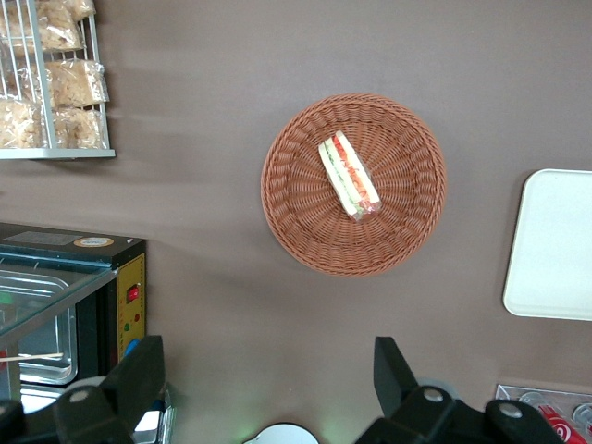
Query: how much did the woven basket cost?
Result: Can't tell the basket's price from a photo.
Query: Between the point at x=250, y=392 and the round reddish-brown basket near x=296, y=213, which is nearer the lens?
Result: The round reddish-brown basket near x=296, y=213.
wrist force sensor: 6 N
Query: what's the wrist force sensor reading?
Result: The wrist force sensor reads 6 N.
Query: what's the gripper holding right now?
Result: nothing, it's empty
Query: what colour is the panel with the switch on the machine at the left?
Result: The panel with the switch is yellow.
